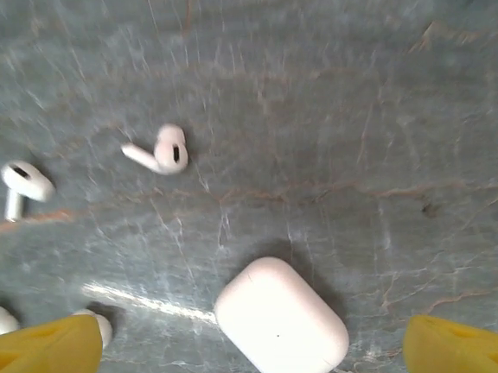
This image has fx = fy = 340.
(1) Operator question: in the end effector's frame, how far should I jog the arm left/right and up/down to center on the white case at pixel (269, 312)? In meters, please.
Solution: 0.008 right, 0.035 down
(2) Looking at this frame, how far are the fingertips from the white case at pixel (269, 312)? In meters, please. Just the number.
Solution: 0.056
